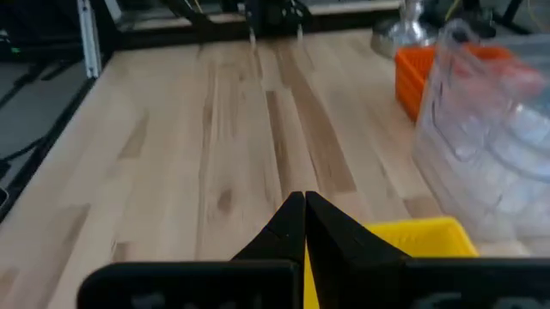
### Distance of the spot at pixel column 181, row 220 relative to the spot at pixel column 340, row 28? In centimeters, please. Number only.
55.7

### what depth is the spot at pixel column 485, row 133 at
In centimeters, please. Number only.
22.5

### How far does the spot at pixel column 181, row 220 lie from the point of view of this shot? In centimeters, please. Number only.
30.2

